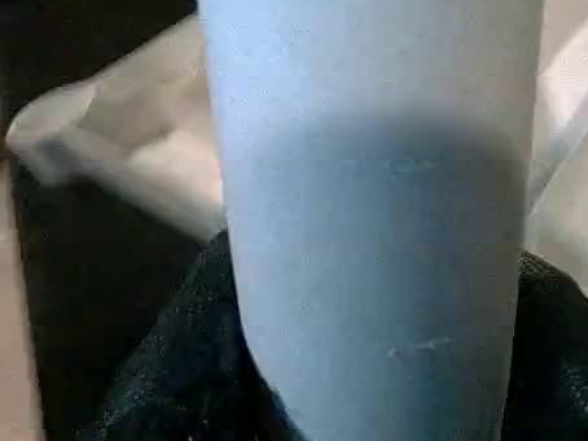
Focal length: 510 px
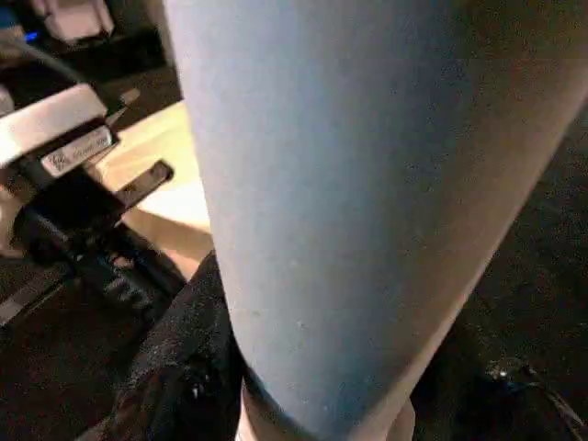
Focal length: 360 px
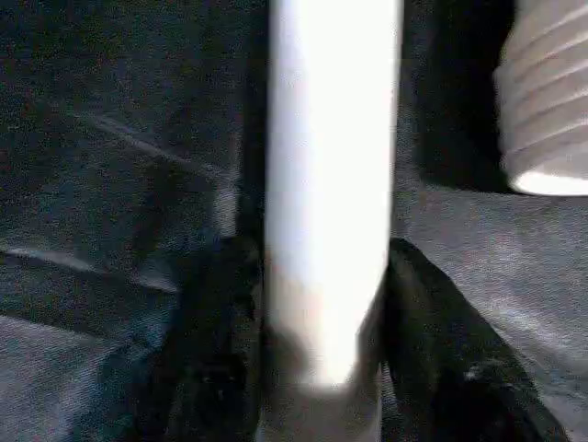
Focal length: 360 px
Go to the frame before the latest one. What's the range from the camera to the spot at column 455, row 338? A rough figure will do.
8 cm
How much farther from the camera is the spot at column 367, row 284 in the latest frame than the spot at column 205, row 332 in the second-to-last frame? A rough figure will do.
2 cm
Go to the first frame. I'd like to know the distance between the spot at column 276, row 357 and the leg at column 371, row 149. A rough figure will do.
3 cm
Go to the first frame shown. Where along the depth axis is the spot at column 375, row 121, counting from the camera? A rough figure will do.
6 cm
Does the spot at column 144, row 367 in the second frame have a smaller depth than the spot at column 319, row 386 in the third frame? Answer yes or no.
Yes
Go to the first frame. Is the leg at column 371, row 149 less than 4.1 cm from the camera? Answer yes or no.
No
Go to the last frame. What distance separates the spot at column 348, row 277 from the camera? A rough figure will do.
9 cm
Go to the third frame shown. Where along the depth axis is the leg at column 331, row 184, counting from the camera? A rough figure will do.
9 cm
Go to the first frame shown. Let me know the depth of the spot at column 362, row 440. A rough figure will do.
7 cm
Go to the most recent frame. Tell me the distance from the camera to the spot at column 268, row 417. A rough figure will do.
9 cm
